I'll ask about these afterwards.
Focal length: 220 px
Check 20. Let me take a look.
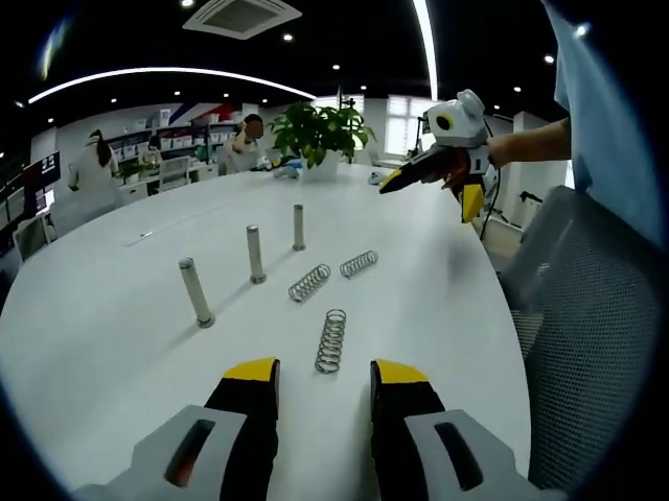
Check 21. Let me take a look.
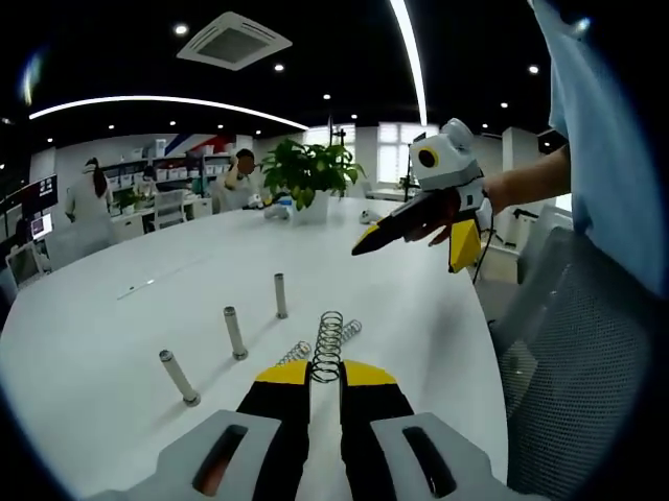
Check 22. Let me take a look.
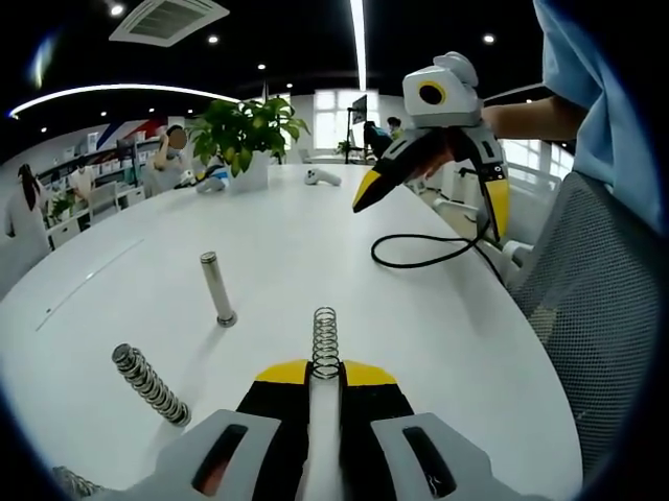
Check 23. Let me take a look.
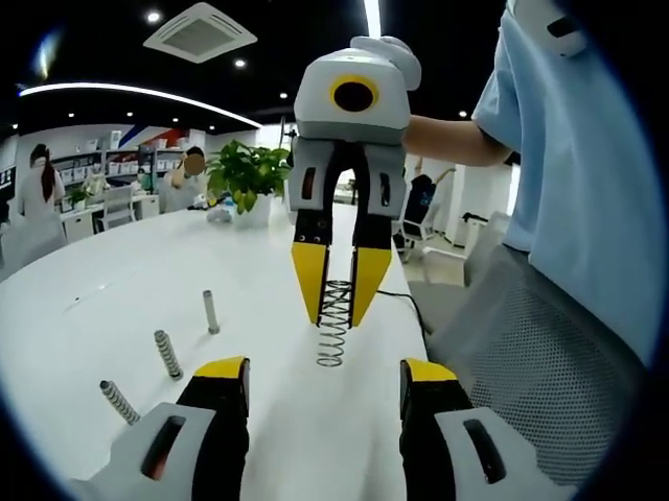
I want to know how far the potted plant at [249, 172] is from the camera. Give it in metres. 0.661
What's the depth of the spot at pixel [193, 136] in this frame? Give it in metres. 4.969
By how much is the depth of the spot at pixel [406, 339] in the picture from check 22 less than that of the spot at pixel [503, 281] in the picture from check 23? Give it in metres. 0.047
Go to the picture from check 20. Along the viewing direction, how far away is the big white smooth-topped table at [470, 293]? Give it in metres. 0.207
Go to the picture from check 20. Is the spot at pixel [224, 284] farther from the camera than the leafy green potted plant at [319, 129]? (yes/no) no
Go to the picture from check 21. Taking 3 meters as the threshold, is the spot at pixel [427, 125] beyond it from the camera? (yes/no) yes
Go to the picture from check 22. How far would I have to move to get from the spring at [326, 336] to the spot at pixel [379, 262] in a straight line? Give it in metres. 0.118
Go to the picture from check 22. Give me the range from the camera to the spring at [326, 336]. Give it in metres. 0.146
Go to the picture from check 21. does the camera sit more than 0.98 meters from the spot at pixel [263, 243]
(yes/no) no
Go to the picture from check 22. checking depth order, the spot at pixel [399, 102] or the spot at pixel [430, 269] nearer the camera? spot at pixel [430, 269]
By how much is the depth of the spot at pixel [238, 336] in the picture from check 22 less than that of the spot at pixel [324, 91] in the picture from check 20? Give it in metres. 4.489
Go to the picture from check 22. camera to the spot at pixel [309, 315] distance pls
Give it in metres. 0.167
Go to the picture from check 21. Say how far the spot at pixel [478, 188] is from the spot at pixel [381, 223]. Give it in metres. 0.131
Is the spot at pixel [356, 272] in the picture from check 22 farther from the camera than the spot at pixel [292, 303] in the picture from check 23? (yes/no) no
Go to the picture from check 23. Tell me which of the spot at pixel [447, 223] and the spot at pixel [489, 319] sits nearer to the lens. spot at pixel [489, 319]
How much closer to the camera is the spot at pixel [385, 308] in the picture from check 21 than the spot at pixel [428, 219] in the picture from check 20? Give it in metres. 0.148
